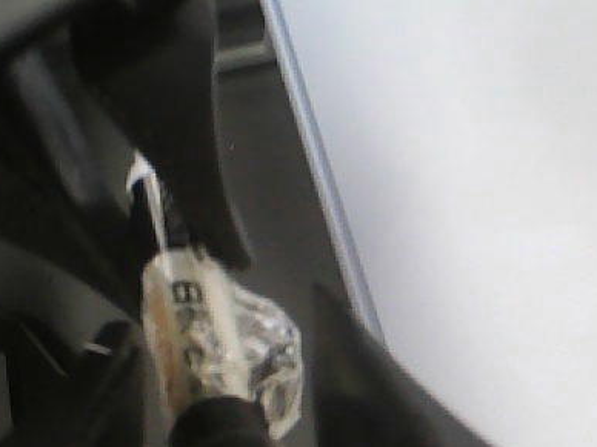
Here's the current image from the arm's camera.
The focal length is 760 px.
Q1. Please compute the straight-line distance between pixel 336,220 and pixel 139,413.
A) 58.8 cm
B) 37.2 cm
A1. B) 37.2 cm

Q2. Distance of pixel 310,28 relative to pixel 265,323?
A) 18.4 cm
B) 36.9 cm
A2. B) 36.9 cm

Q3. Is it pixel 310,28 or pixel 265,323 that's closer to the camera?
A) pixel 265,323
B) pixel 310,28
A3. A) pixel 265,323

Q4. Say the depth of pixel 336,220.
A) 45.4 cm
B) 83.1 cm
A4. A) 45.4 cm

